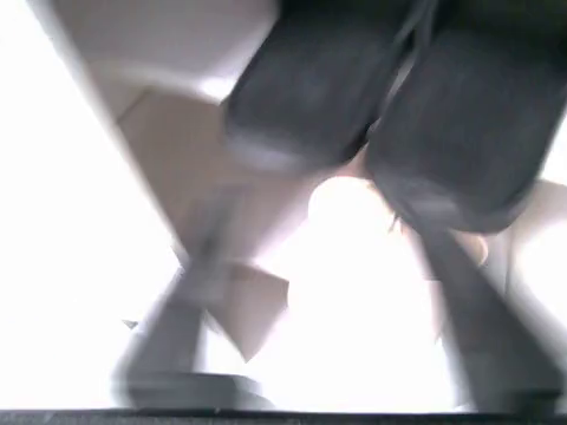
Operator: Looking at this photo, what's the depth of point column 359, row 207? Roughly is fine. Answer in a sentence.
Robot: The z-distance from the camera to point column 359, row 207 is 0.43 m.
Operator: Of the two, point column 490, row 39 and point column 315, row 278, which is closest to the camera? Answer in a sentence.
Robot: Out of point column 490, row 39 and point column 315, row 278, closest to the camera is point column 490, row 39.
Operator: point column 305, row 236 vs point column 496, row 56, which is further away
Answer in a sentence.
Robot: Out of point column 305, row 236 and point column 496, row 56, the one further from the camera is point column 305, row 236.
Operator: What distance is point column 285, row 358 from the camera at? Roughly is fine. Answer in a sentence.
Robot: The camera is separated from point column 285, row 358 by 0.61 m.
